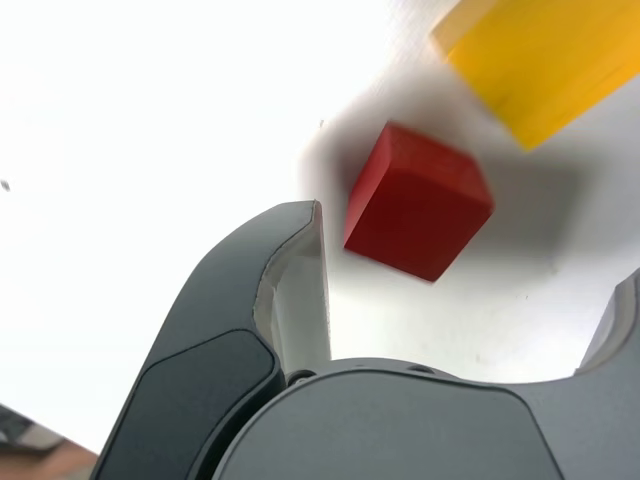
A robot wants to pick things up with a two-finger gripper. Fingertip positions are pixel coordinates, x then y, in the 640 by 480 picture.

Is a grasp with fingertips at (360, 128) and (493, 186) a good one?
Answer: Yes

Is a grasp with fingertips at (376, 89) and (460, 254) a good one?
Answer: Yes

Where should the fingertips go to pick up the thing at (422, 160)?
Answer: [[330, 136], [494, 216]]

